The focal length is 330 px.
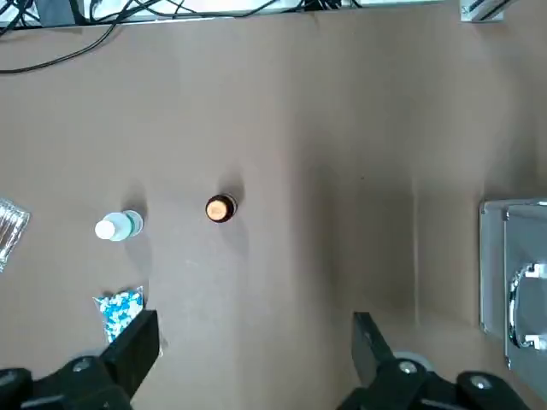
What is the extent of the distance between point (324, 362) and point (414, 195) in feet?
1.156

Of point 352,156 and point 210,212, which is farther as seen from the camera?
point 352,156

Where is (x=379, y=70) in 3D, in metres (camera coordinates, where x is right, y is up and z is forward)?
(0.187, 0.251, 0.593)

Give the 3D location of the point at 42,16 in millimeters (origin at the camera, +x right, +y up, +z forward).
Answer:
(-401, 333, 568)

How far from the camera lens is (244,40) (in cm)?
58.3

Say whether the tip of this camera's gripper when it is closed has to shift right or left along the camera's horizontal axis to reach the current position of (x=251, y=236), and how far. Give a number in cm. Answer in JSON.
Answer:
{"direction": "left", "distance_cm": 3.4}

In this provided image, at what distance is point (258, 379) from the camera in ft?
2.018

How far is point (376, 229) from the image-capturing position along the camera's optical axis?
1.991 feet

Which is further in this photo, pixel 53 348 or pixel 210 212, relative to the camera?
pixel 53 348

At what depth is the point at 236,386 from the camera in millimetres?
615

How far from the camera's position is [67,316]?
0.599 meters

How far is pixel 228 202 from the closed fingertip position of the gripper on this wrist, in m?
0.382

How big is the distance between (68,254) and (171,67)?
15.02 inches

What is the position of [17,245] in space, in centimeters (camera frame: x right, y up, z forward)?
(-46.2, -6.5, 59.0)

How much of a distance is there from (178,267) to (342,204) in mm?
319

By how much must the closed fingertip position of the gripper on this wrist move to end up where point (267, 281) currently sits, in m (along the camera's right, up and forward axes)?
(-0.005, -0.080, 0.450)

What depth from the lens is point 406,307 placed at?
0.615m

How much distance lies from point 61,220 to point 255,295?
0.374 meters

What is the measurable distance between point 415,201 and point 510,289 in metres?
0.232

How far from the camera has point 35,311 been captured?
59.7 centimetres

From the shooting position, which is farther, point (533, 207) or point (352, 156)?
point (352, 156)

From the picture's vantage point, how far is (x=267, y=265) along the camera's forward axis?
0.605 metres

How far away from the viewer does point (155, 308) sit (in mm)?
603

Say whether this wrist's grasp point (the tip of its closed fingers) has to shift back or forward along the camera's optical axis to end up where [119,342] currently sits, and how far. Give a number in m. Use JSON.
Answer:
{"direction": "back", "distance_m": 0.044}

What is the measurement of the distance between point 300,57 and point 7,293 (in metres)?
0.677
